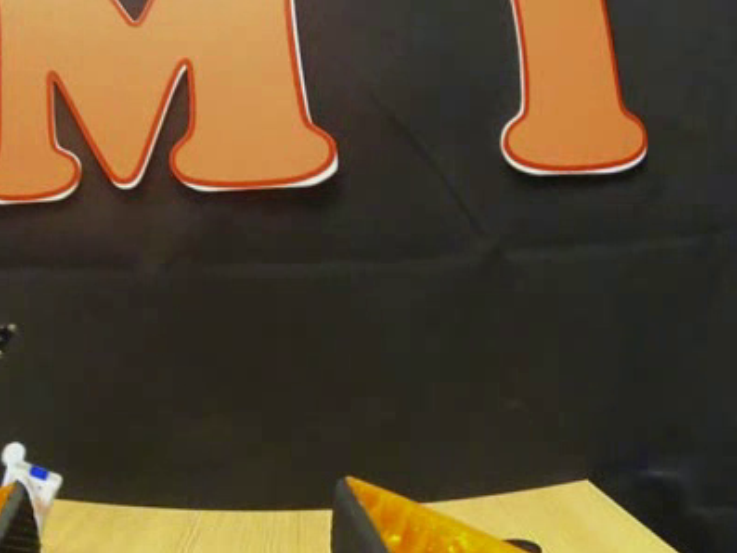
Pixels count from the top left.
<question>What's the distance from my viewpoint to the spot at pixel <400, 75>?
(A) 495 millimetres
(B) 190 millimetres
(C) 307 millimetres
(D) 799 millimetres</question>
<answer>(A)</answer>
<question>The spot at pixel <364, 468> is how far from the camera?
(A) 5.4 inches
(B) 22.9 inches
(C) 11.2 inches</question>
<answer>(B)</answer>
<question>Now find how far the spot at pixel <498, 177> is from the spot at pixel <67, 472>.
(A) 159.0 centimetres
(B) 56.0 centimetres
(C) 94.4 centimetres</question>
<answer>(B)</answer>
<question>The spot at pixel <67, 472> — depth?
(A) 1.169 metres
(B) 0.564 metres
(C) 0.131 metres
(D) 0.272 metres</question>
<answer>(B)</answer>
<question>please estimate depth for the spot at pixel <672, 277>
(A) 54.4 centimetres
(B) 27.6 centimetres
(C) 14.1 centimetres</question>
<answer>(A)</answer>
